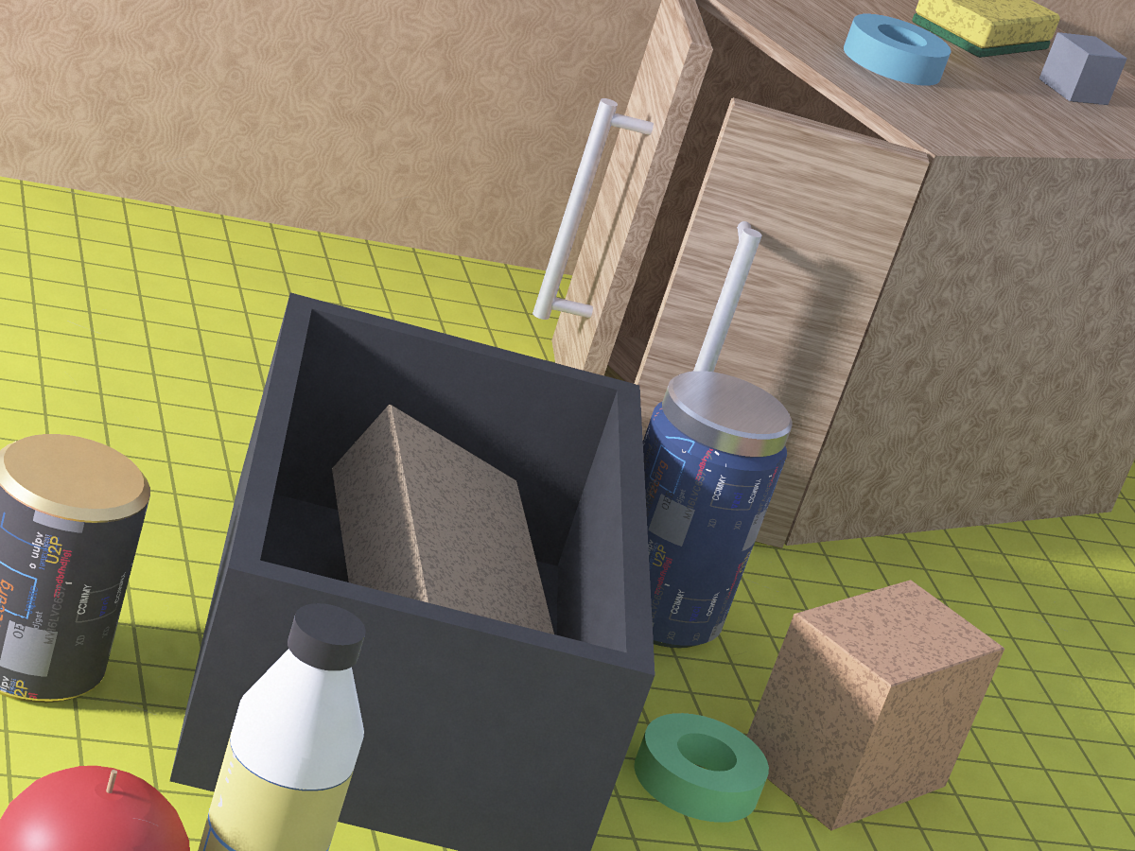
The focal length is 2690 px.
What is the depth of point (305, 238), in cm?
183.4
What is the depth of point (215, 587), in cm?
139.0
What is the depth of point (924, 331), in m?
1.607
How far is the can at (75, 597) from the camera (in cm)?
127.8
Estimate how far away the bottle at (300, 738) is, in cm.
113.2
